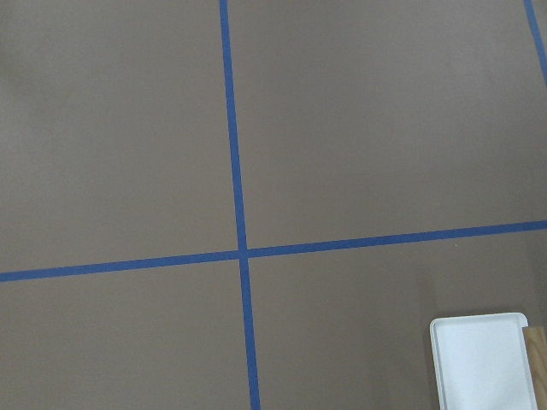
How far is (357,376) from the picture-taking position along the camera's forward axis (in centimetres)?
43.1

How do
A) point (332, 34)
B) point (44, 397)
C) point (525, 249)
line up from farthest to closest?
point (332, 34) → point (525, 249) → point (44, 397)

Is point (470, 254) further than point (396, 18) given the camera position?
No

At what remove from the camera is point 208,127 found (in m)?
0.488

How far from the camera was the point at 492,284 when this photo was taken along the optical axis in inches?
17.78

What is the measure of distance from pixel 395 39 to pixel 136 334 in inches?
18.81

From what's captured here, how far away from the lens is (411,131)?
1.601 feet

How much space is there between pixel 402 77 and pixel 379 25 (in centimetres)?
7.9

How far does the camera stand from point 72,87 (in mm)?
497

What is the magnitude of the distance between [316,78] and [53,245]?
0.374m

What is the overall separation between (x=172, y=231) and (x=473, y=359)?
0.365m

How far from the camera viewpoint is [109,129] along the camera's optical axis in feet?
1.596

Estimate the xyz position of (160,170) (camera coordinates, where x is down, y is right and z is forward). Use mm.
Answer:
(-44, -136, 476)

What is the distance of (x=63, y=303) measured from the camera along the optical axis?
44.4 centimetres

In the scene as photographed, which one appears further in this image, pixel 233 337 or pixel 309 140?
pixel 309 140

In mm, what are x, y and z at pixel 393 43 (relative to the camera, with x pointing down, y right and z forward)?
(-211, 154, 512)

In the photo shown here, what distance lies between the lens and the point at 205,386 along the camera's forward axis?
16.85 inches

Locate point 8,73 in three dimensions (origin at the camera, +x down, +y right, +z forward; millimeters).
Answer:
(-170, -336, 501)

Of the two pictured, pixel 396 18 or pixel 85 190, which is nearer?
pixel 85 190

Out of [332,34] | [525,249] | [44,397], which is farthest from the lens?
[332,34]

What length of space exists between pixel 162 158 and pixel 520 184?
43.0 cm

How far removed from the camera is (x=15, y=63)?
503 mm

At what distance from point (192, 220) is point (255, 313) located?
0.128 m
